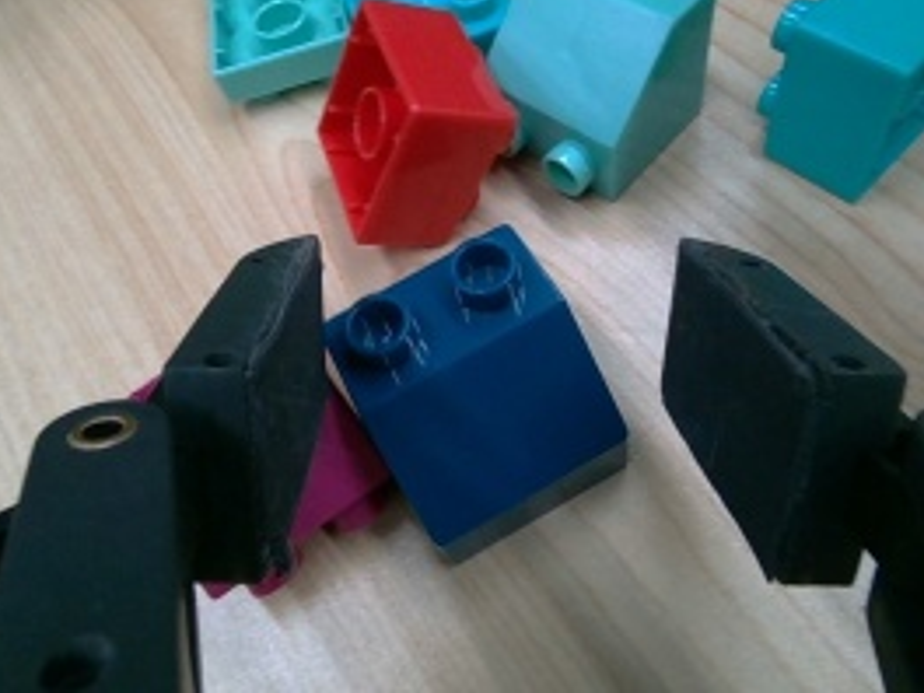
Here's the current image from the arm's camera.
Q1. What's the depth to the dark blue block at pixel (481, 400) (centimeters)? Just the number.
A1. 10.4

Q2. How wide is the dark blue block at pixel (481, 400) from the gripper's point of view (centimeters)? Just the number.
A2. 3.0

